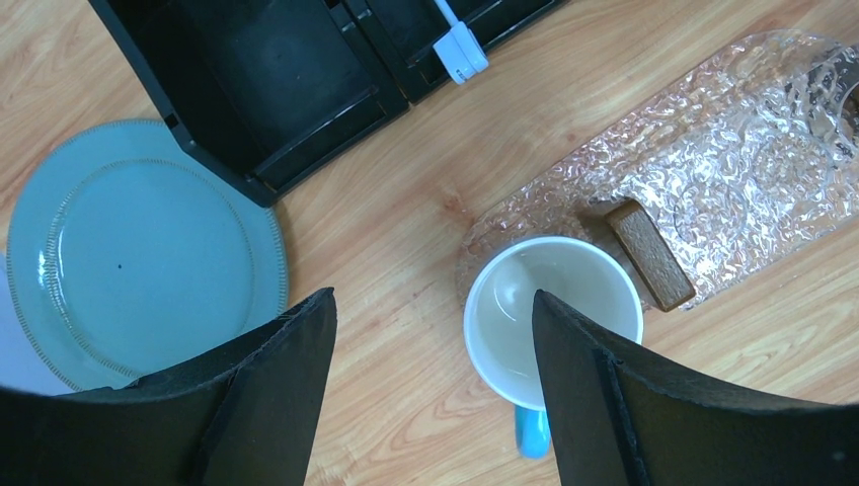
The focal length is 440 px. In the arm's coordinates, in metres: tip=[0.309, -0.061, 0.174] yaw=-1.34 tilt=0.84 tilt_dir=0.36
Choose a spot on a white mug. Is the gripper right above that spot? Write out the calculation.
White mug: pixel (592, 293)
Spot straight below the gripper: (468, 259)
Offset right in the picture ≈ 0.070 m
Offset up in the picture ≈ -0.010 m
Picture right, in the arm's axes = (cos(yaw), sin(yaw)) = (cos(-1.34), sin(-1.34)) = (0.229, -0.973)
Picture up, in the arm's axes = (-sin(yaw), cos(yaw)) = (0.973, 0.229)
Move = offset right × picture right + offset up × picture up = 0.070 × (0.229, -0.973) + (-0.010) × (0.973, 0.229) = (0.006, -0.070) m
New position = tip + move = (0.309, -0.061) + (0.006, -0.070) = (0.315, -0.131) m
Distance to move = √(0.006² + (-0.070)²) = 0.070 m
Lined up (within 0.02 m)? 0.070 ≥ 0.02, so no
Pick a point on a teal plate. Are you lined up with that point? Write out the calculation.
Teal plate: pixel (147, 257)
Spot straight below the gripper: (468, 259)
Offset right in the picture ≈ -0.243 m
Offset up in the picture ≈ -0.003 m
Picture right, in the arm's axes = (cos(yaw), sin(yaw)) = (cos(-1.34), sin(-1.34)) = (0.229, -0.973)
Picture up, in the arm's axes = (-sin(yaw), cos(yaw)) = (0.973, 0.229)
Move = offset right × picture right + offset up × picture up = -0.243 × (0.229, -0.973) + (-0.003) × (0.973, 0.229) = (-0.059, 0.236) m
New position = tip + move = (0.309, -0.061) + (-0.059, 0.236) = (0.250, 0.175) m
Distance to move = √((-0.059)² + 0.236²) = 0.243 m
Lined up (within 0.02 m)? 0.243 ≥ 0.02, so no
